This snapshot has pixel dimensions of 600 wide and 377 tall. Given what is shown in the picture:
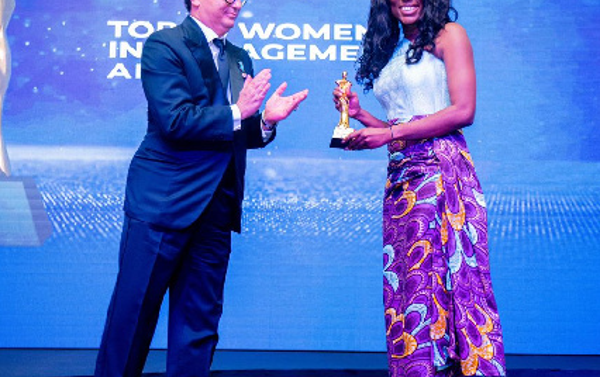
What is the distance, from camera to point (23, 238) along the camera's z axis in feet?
14.0

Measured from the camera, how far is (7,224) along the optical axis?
4.28 metres

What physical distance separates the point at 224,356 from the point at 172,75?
6.48 ft

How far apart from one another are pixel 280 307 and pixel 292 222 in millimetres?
399

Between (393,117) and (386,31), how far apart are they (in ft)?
0.86

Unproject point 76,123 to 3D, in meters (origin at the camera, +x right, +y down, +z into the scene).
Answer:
(-1.05, -0.31, 4.30)

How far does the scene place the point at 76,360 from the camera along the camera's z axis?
3.89 metres

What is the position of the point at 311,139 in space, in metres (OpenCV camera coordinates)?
(0.06, -0.23, 4.30)

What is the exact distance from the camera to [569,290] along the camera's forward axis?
4.29 meters

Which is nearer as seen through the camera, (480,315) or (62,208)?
(480,315)

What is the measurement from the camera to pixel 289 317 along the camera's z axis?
169 inches

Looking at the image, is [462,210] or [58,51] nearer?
[462,210]

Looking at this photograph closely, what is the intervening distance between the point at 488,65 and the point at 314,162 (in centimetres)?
94

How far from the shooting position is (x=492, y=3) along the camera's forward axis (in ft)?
14.2

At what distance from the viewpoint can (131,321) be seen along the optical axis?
97.2 inches

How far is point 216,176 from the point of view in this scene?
2519 millimetres

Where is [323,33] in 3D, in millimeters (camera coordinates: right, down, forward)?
(110, -737, 4327)

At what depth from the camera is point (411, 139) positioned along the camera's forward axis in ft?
8.61

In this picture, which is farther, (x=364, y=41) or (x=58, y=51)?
(x=58, y=51)

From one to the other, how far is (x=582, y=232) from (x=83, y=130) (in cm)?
238

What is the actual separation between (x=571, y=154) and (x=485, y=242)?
183cm
